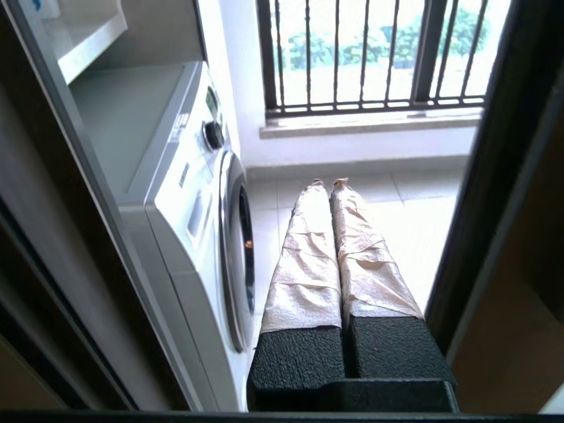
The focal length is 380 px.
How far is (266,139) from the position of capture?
180.9cm

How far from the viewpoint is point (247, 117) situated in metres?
1.746

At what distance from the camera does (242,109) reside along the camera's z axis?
1.720 metres

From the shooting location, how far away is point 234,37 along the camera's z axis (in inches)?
59.89

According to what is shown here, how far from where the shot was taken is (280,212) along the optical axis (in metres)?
1.781

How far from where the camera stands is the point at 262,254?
5.304 ft
